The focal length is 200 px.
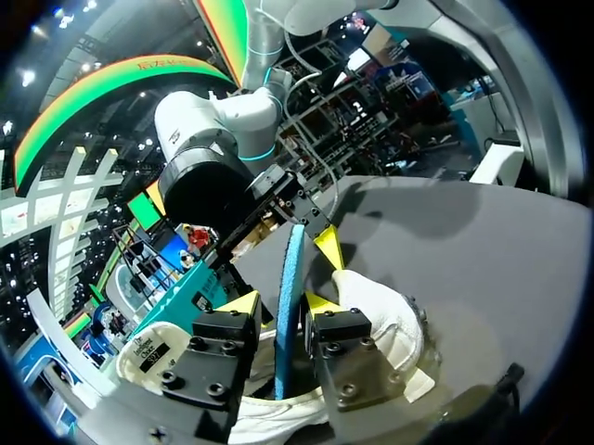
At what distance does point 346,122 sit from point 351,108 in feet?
0.808

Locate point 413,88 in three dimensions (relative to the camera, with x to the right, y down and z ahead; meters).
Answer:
(2.737, -2.963, 2.953)

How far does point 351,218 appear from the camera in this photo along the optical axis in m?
0.466

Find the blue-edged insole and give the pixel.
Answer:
(290, 297)

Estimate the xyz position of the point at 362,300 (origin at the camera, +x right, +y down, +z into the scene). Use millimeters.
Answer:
(39, 43, 95)

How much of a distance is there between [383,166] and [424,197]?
2379 millimetres

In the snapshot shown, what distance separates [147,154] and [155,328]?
23.430 feet

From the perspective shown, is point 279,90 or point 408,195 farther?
point 279,90

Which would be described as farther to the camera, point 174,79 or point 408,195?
point 174,79

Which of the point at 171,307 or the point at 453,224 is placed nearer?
the point at 453,224

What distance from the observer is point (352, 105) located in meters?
2.165

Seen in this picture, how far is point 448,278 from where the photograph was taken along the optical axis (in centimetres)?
15.3

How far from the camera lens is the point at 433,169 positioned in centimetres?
172.7

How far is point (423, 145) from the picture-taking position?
228.6 centimetres

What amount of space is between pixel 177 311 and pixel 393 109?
2.888 m

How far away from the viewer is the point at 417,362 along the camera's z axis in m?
0.087

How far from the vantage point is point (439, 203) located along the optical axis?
25.4cm

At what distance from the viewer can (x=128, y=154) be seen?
4339mm
